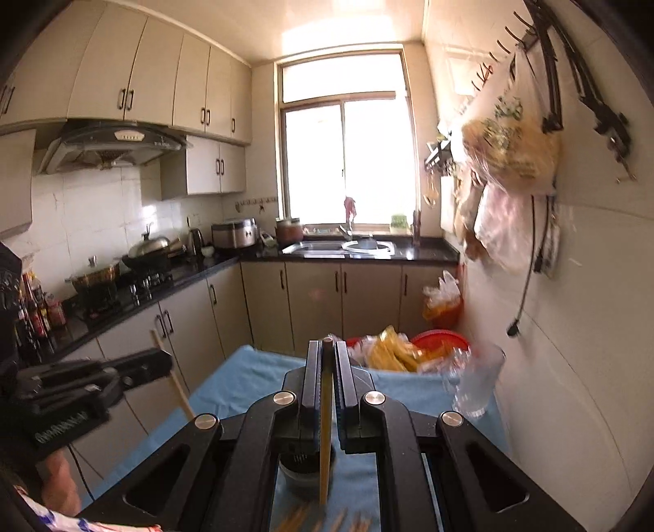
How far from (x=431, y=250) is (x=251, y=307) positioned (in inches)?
52.86

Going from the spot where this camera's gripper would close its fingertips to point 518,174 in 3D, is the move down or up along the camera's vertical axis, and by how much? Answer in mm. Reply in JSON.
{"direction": "up", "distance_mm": 255}

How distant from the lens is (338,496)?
11.54 inches

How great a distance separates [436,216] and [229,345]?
1.76 m

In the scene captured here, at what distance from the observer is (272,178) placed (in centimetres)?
201.6

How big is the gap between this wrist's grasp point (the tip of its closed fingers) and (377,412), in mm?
62

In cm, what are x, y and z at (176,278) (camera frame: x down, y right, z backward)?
(-2.8, -84.6, -128.2)

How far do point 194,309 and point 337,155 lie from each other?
160.8 centimetres

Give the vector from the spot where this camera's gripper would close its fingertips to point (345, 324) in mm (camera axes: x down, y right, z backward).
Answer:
(240, 147, -1514)

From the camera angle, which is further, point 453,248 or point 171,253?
point 453,248

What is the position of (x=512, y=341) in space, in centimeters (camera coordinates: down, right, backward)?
(17.3, 56.3, -57.5)

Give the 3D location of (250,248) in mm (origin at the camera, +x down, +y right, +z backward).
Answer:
(-270, -562, -1894)

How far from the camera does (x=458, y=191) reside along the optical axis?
1055 mm

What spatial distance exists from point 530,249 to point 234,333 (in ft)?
5.69

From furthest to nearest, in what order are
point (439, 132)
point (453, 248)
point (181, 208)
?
point (181, 208) → point (439, 132) → point (453, 248)

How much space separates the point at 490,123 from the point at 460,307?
102.1 centimetres

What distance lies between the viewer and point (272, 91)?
173.7cm

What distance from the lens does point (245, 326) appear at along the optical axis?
182.4cm

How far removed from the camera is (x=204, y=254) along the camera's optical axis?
1.75 metres

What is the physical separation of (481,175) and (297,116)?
197.0 centimetres

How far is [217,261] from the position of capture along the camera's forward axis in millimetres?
1582

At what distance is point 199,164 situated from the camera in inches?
58.55

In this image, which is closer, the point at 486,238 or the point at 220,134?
the point at 486,238

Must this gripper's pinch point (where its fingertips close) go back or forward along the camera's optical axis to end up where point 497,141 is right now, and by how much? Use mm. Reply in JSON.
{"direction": "forward", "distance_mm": 216}

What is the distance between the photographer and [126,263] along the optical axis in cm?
112.6

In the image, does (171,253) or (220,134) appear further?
(220,134)

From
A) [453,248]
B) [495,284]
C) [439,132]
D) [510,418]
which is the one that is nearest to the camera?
[510,418]
